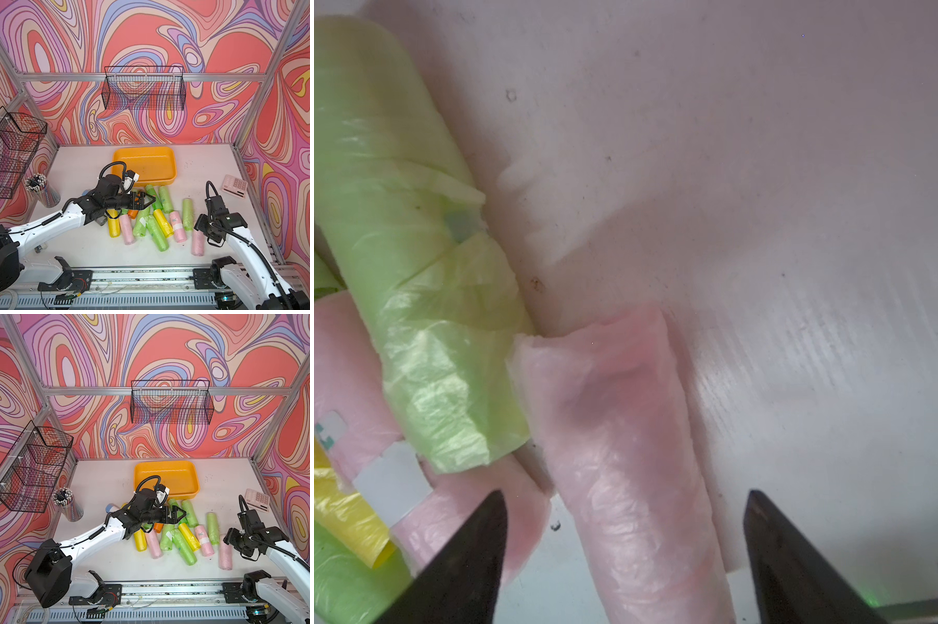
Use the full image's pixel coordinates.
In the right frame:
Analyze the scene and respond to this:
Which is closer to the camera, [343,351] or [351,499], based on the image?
[343,351]

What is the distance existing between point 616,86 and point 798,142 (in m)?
0.067

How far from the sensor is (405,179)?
0.119 meters

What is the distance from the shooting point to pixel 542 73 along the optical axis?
132mm

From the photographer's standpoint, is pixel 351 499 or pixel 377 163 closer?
pixel 377 163

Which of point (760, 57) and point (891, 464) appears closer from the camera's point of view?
point (760, 57)

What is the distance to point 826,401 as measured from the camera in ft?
0.451

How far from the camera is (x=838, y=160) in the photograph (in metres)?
0.117

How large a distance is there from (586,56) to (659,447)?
13.3cm

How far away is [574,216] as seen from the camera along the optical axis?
143 millimetres

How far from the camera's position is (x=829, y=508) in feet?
0.487

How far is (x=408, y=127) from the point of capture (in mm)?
121

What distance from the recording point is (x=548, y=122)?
13.6 cm

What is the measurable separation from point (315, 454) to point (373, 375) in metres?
0.064

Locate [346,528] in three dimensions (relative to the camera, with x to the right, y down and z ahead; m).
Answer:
(-0.133, 0.096, 0.166)

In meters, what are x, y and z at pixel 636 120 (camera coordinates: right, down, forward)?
(0.004, -0.065, 0.128)

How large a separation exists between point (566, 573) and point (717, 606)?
0.301 feet

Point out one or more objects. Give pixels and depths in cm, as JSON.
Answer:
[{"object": "pink roll", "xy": [617, 422], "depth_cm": 11.7}]
